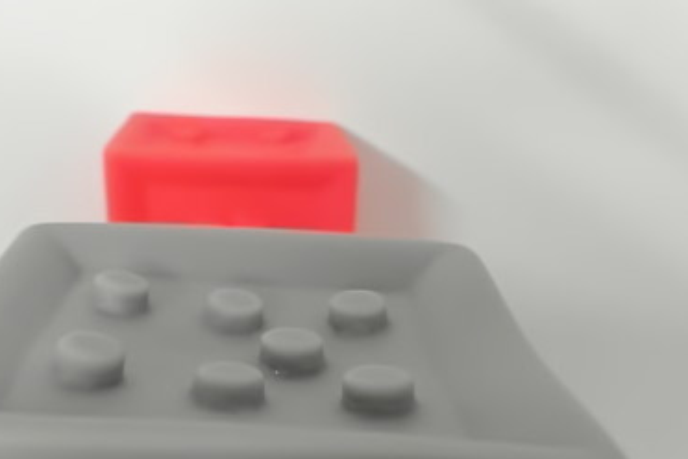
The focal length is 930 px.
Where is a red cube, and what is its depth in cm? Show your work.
Pixel: (176, 169)
Edges: (103, 166), (355, 177)
Apparent size = √((355 - 103)² + (177 - 166)²) = 252 px
True size ≈ 5.2 cm
Depth = focal length · true size / apparent size = 930 · 5.2 / 252 = 19.2 cm
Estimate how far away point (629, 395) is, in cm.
26.4
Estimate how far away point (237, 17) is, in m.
0.234
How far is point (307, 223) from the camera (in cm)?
19.7
